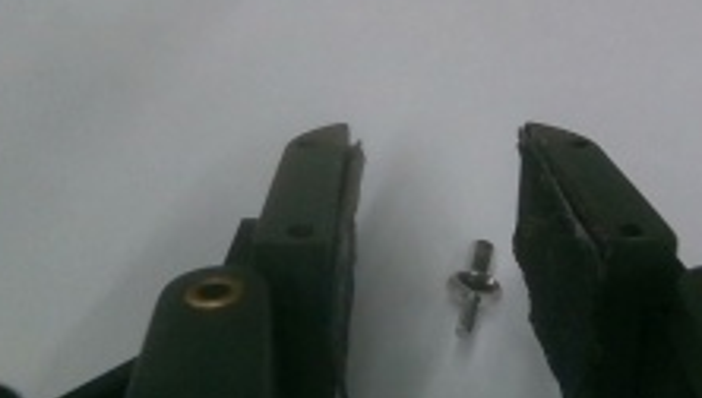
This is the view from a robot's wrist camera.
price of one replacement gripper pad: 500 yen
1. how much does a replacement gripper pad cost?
it costs 500 yen.
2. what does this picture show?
it shows a dark two-fingered gripper open around a small silvery metal part on a plain light surface.
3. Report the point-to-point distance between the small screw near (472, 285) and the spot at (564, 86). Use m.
0.06 meters.
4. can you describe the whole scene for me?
two dark gripper fingers reach into view over a plain, pale grey-white surface. between them, closer to the right finger, there's a small shiny metal piece that looks like a screw or pin with a wider collar around its middle. the left side of the gripper also has a brass-coloured ring on it.
